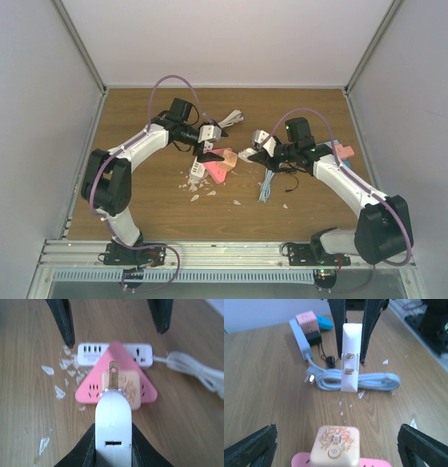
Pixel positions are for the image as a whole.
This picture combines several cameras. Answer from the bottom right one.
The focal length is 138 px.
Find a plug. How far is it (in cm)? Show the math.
Pixel: (350, 351)
Edges: (349, 391), (352, 323)
Span in the image = √((352 - 349)² + (391 - 323)²) = 68 px
Actual span ≈ 6.1 cm
Distance from the camera = focal length × actual span / span in the image = 138 × 6.1 / 68 = 12.4 cm
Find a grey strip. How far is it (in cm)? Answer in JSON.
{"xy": [301, 337], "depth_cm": 39.7}
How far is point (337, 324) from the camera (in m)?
0.133
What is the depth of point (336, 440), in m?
0.167
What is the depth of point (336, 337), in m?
0.138
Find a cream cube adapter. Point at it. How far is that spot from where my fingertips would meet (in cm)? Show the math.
Where the fingertips would meet: pixel (336, 433), depth ≈ 9.5 cm
Cream cube adapter: pixel (335, 444), depth ≈ 16.3 cm
Forward = object depth - fingertip depth = 16.3 - 9.5 = 6.8 cm
Right of the fingertips ≈ -0.1 cm
Down from the fingertips ≈ 3.7 cm
Total distance = √(forward² + right² + down²) = √(6.8² + (-0.1)² + 3.7²) = 7.7 cm
